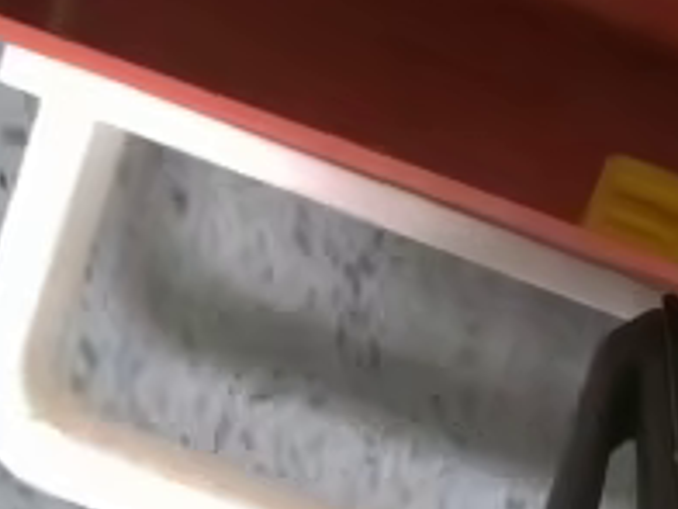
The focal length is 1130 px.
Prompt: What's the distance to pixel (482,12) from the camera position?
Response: 6.7 in

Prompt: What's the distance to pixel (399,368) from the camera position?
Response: 7.4 in

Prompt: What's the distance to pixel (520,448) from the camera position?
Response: 7.3 in

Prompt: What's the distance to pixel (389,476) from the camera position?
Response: 7.5 in

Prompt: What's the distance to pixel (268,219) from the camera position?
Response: 7.6 in

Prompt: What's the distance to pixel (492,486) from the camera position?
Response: 7.3 in

